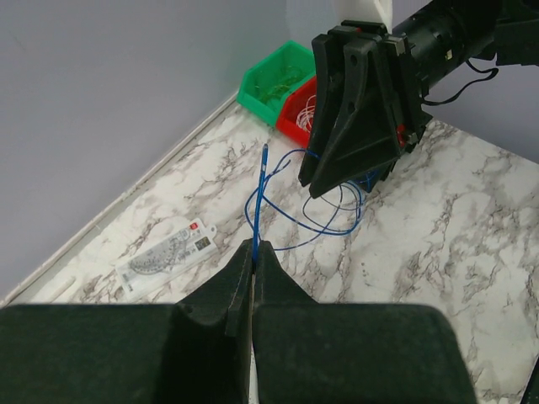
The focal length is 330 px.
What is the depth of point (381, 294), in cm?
53.7
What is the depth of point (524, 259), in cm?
54.5
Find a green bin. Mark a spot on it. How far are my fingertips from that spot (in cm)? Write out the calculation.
Where the fingertips would meet: pixel (257, 248), depth ≈ 14.9 cm
Green bin: pixel (268, 83), depth ≈ 76.3 cm
Ahead = object depth − fingertip depth = 76.3 − 14.9 = 61.4 cm
Right of the fingertips ≈ -0.3 cm
Down from the fingertips ≈ -30.2 cm
Straight-line distance = √(ahead² + right² + down²) = √(61.4² + (-0.3)² + (-30.2)²) = 68.4 cm
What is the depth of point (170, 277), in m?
0.579
